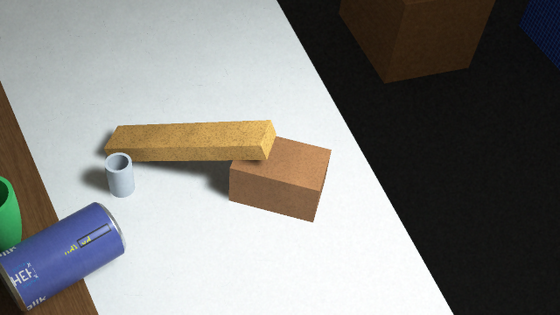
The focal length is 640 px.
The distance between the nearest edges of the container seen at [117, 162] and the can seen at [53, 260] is 4.5cm.
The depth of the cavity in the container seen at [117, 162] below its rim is 4.2cm.
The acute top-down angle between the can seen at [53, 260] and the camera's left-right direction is 41 deg.
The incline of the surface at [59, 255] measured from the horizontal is 32 deg.
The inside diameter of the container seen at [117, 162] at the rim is 2.4cm.
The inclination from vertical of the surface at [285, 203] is 0 deg.
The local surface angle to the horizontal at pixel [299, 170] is 0 deg.
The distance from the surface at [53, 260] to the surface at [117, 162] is 16.2cm.
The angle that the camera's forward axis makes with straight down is 41 deg.
